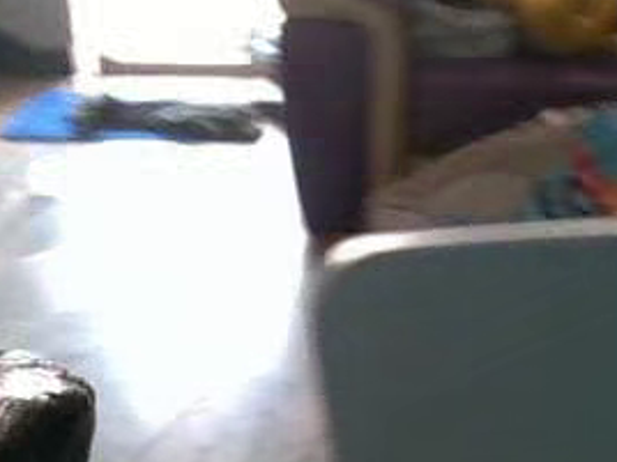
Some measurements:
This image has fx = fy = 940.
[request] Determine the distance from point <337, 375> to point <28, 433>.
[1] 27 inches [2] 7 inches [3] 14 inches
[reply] 3
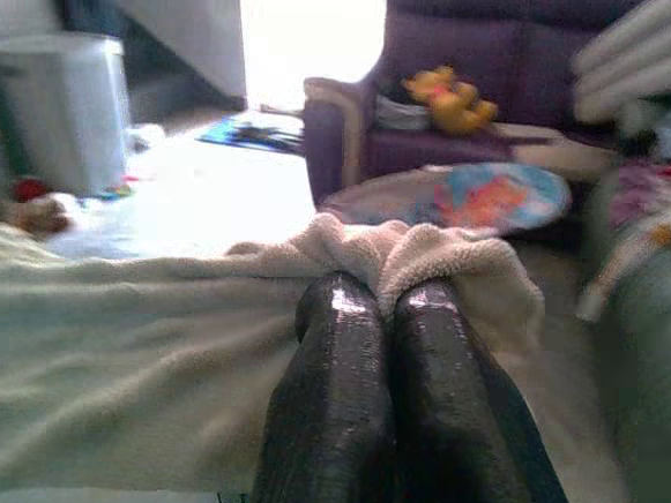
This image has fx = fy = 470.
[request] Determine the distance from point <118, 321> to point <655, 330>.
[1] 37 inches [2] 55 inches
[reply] 1
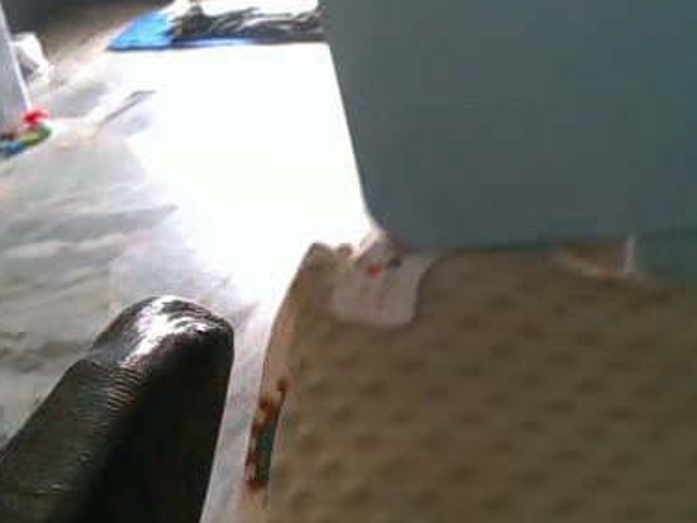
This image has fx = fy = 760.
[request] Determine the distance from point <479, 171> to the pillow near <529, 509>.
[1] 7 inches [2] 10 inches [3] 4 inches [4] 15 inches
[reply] 1
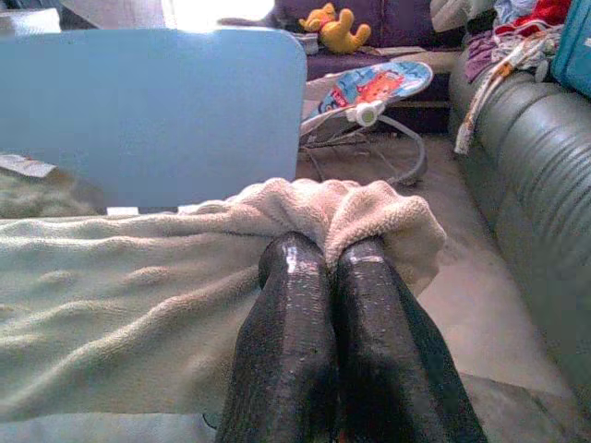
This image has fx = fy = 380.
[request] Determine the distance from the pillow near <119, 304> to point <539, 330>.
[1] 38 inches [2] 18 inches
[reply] 1
